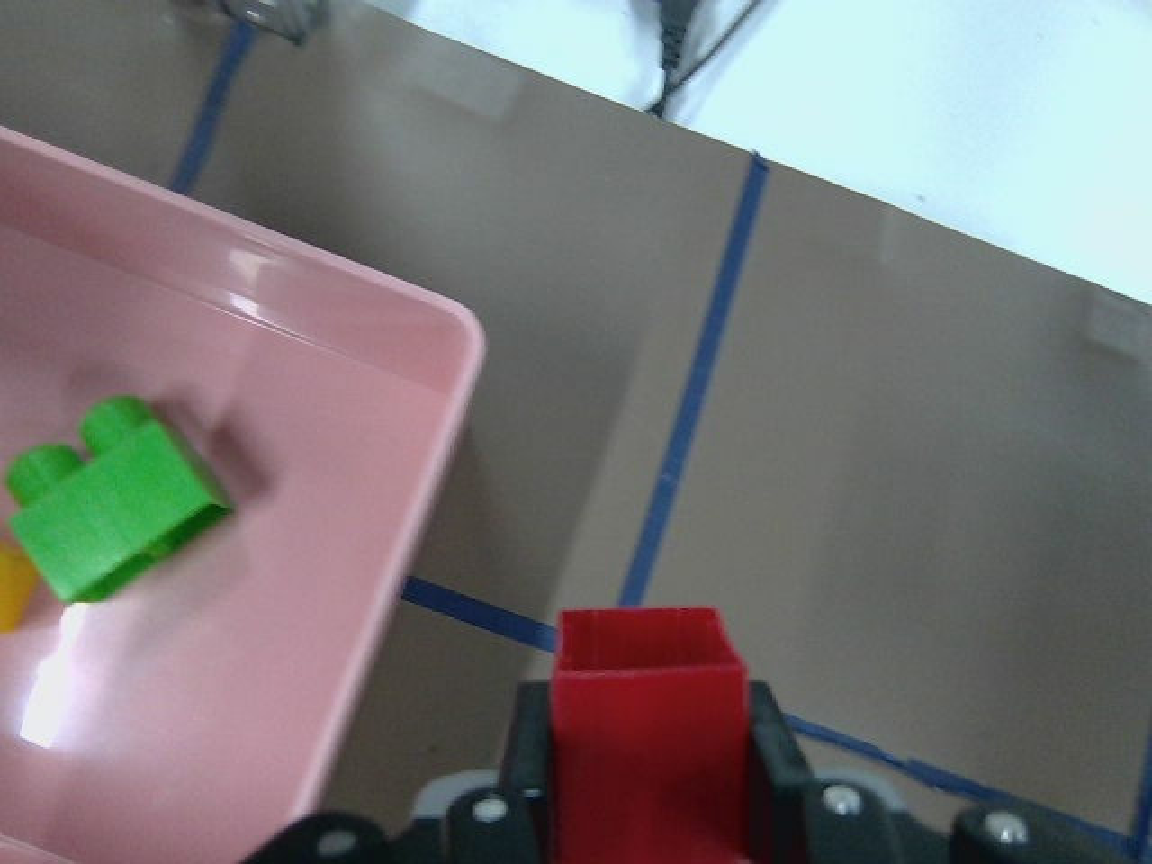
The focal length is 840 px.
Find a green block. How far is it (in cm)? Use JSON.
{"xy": [101, 517], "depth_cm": 30.3}
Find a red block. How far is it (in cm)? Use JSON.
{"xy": [650, 683], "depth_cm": 13.2}
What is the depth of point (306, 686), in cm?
33.0
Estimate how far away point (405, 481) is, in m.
0.346
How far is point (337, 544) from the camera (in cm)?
34.0
